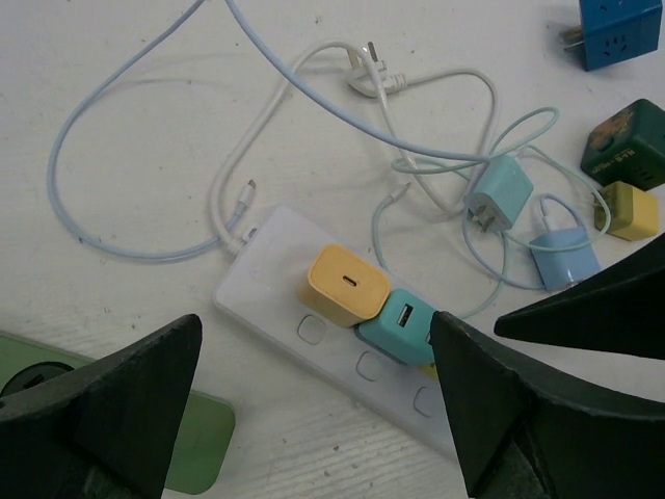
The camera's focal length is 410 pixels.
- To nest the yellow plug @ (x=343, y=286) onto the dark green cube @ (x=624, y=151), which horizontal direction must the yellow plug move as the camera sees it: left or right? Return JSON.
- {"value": "right"}
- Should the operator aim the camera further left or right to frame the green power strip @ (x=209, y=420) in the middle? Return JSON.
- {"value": "left"}
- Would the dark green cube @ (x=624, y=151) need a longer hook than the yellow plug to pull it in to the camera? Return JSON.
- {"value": "yes"}
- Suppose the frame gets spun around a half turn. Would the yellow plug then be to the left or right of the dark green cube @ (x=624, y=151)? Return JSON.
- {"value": "right"}
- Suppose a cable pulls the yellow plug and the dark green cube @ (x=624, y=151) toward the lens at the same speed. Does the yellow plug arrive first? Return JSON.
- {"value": "yes"}
